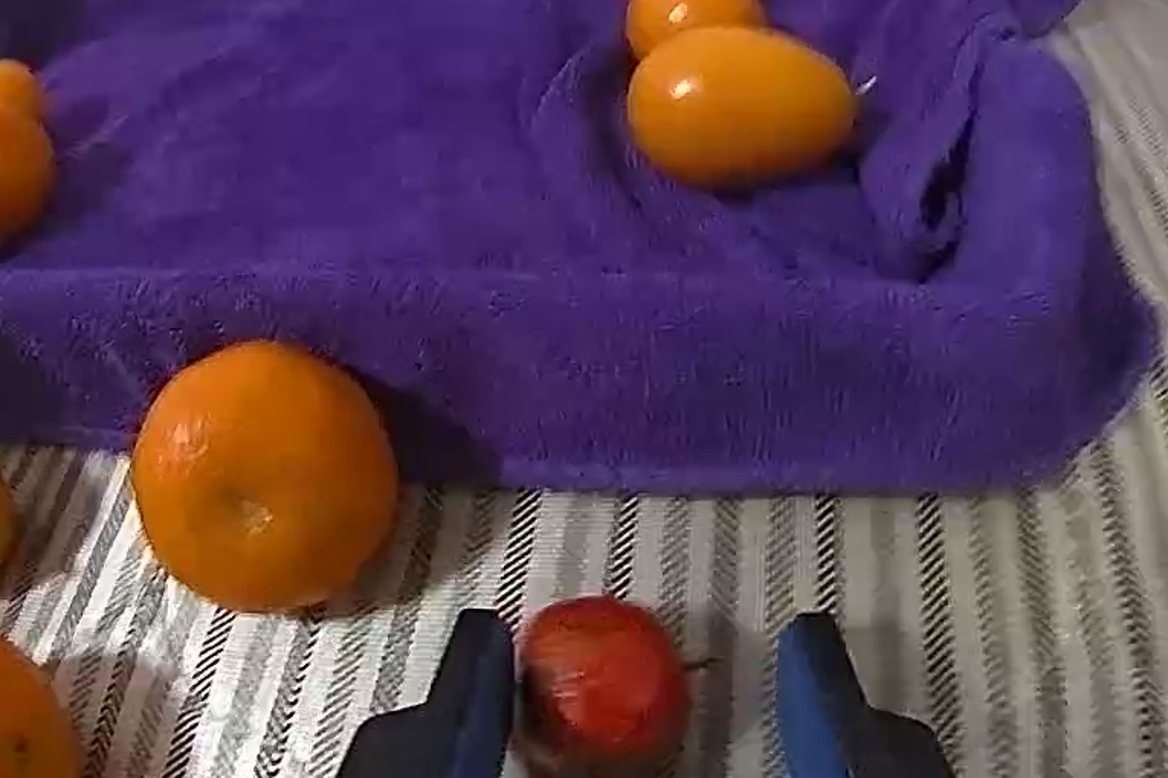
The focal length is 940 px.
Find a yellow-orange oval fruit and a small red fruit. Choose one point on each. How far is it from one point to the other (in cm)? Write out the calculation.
Yellow-orange oval fruit: pixel (722, 109), depth ~ 16.5 cm
Small red fruit: pixel (605, 681), depth ~ 11.2 cm
Offset in the image plane ~ 8.9 cm
Depth offset = 16.5 - 11.2 = 5.3 cm
Total distance = sqrt(offset in the image plane**2 + depth offset**2) = sqrt(8.9**2 + 5.3**2) = 10.4 cm
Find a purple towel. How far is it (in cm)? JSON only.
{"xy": [341, 102], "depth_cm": 22.3}
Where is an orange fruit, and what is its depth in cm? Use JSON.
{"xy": [264, 467], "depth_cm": 12.0}
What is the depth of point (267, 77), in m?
0.240
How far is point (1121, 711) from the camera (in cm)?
11.6
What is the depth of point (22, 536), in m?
0.151
